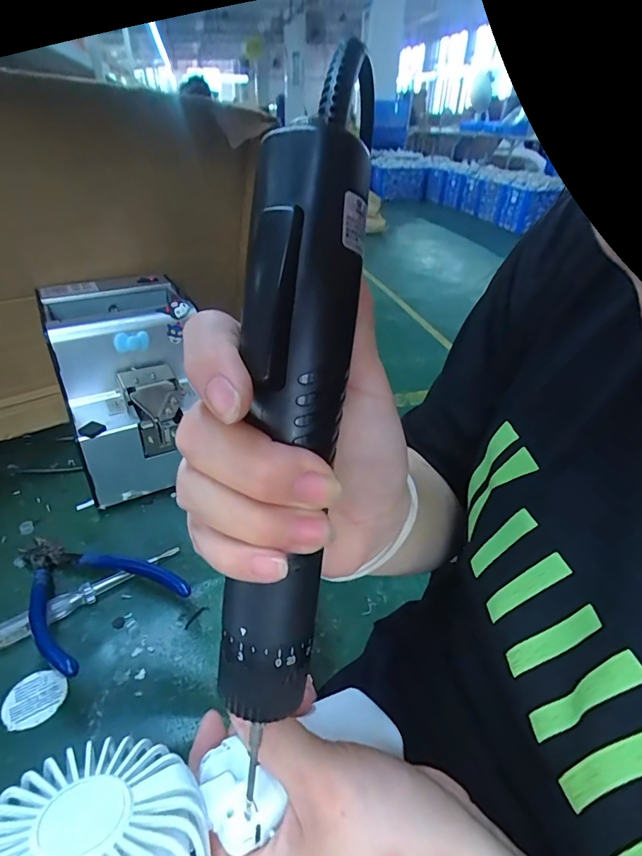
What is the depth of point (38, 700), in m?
0.267
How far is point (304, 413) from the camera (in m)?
0.135
